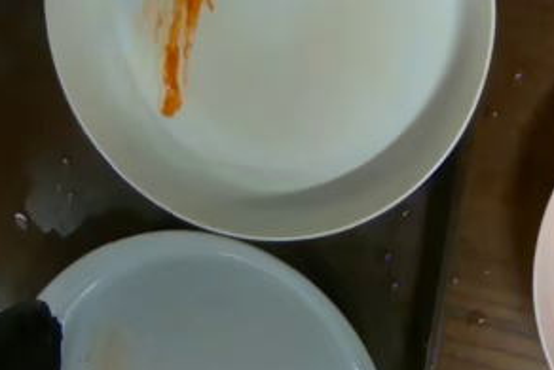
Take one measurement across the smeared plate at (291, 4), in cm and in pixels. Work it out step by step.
Real size ≈ 18.5 cm
Opposite edges: (46, 4), (492, 4)
Apparent size = 492 - 46 = 446 px
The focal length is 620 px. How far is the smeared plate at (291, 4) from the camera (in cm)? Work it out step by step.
Distance from the camera = focal length · real size / apparent size = 620 · 18.5 / 446 = 25.7 cm
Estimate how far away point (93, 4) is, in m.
0.269
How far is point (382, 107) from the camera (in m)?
0.260
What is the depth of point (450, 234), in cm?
26.7
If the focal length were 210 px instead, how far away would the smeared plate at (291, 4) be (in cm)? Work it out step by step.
Distance from the camera = focal length · real size / apparent size = 210 · 18.5 / 446 = 8.7 cm
